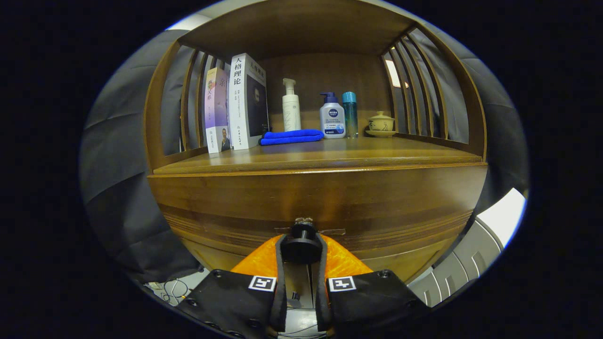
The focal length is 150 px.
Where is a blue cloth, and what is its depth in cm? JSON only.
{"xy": [302, 135], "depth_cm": 32.0}
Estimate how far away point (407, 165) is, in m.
0.125
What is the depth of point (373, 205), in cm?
14.0
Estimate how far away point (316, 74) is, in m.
0.390
